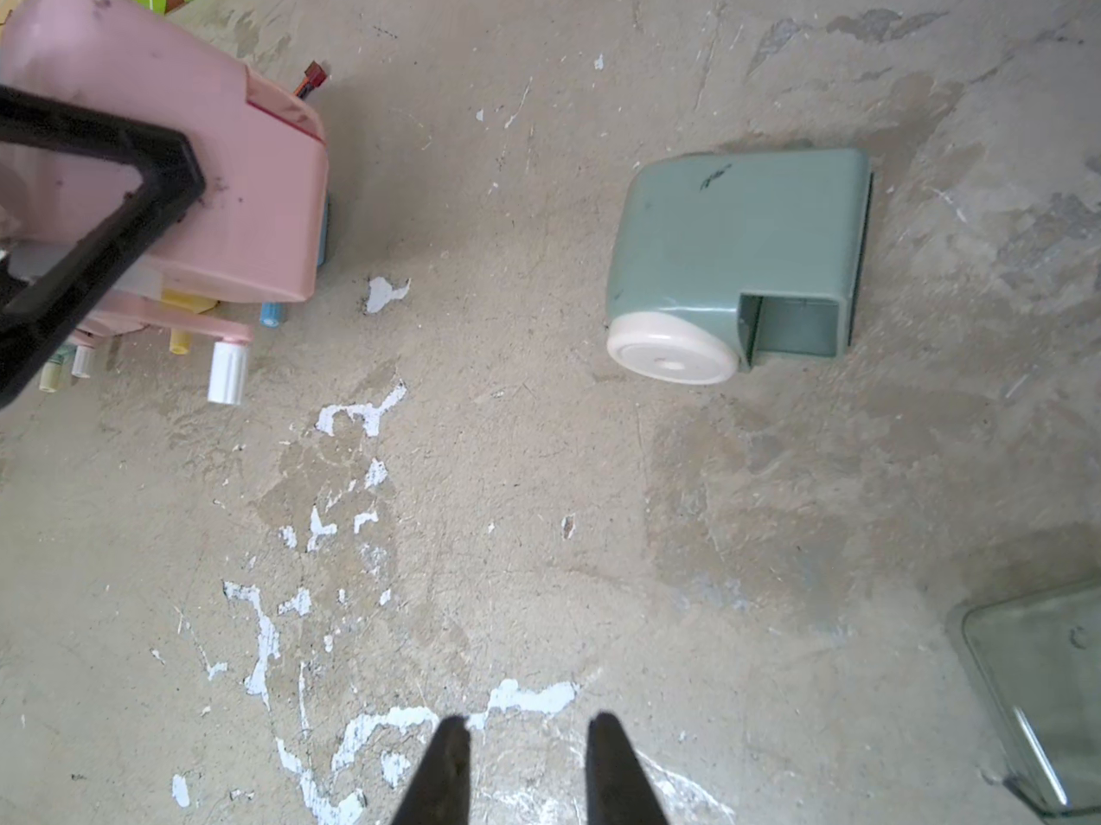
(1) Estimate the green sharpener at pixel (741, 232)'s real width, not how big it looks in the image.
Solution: About 7.9 cm
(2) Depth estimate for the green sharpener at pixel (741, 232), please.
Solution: About 18.9 cm
